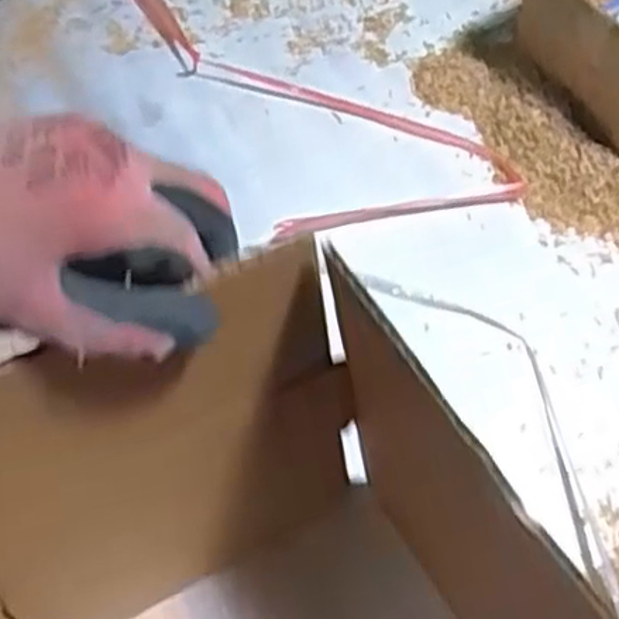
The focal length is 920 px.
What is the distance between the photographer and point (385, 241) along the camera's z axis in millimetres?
643

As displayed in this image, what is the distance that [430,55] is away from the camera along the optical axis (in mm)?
731

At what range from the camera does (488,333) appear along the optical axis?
61.5 cm

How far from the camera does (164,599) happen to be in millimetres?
551

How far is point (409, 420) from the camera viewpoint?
52.4cm

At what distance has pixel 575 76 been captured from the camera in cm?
64.2

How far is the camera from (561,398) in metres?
0.597

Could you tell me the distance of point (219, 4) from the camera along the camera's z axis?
758 mm

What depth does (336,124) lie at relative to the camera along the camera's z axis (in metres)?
0.695
